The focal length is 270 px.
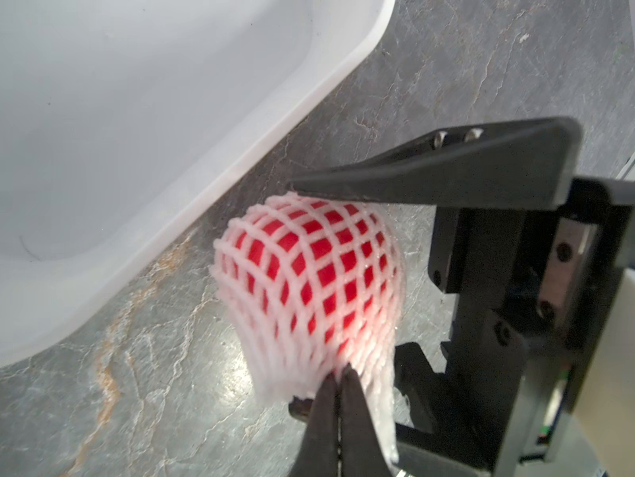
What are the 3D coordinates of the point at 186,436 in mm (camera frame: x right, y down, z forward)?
(-88, 126, 189)

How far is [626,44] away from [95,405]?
1.990 ft

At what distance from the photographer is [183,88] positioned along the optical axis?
151 mm

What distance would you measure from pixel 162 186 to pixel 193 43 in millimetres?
75

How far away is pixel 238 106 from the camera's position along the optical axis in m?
0.161

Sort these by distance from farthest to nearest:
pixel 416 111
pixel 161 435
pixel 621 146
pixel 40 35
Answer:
pixel 621 146
pixel 416 111
pixel 161 435
pixel 40 35

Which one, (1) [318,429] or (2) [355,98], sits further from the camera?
(2) [355,98]

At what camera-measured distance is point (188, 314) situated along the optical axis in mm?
175

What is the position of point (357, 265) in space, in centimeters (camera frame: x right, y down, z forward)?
(1.5, 0.9, 9.8)

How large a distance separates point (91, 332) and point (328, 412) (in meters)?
0.156

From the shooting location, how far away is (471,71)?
0.222 meters

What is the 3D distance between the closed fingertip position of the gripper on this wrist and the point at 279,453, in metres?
0.169

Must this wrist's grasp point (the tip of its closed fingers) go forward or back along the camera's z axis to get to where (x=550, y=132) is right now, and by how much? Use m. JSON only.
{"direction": "back", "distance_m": 0.031}

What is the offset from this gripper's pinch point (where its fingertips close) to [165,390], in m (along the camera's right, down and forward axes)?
(-0.103, 0.042, 0.083)

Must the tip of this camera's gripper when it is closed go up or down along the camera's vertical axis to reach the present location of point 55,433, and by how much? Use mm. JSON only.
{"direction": "down", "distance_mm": 54}

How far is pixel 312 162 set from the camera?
18.6 cm

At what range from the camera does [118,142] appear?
0.145 m

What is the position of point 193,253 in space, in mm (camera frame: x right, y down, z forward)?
(-76, 8, 170)

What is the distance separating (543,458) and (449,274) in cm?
7.1

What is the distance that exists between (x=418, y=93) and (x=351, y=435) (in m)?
0.221

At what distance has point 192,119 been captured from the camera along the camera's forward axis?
15.5 cm

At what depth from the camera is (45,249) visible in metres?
0.143

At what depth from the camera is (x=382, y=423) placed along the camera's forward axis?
0.098m

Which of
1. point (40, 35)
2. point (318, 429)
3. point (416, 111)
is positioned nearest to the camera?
point (318, 429)

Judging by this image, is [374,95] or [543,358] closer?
[543,358]

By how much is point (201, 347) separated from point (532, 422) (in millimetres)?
177

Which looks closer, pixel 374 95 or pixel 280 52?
pixel 280 52
